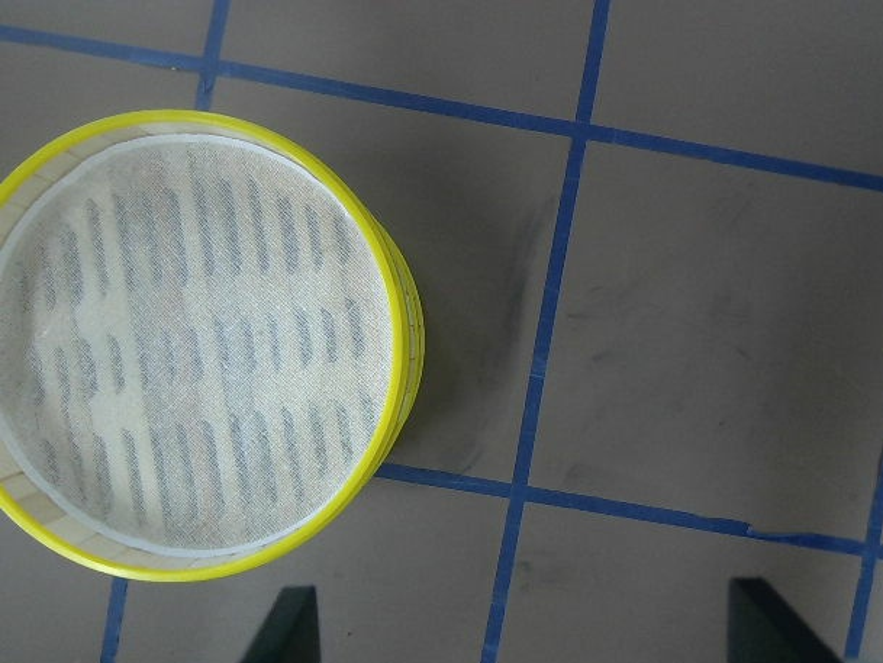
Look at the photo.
### Left of the end effector or right of it, where's the yellow-rimmed steamer layers?
1. right
2. left
2

### How much more must the gripper move forward for its fingers to be level with the yellow-rimmed steamer layers?
1. 188 millimetres
2. 111 millimetres
3. 65 millimetres
4. 321 millimetres
1

### how far up or down should you move the gripper, in its own frame, to line up on the yellow-rimmed steamer layers?
1. down: 40 millimetres
2. up: 40 millimetres
2

